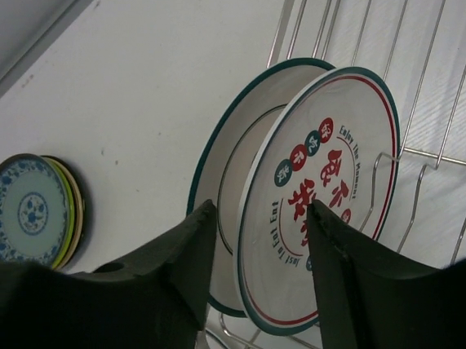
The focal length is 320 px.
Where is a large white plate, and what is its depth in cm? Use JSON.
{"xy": [320, 150], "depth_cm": 20.0}
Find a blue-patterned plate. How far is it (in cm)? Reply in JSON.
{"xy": [35, 213], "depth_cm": 38.6}
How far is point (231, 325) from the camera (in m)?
0.326
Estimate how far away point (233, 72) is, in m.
0.346
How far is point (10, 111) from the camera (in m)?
0.453
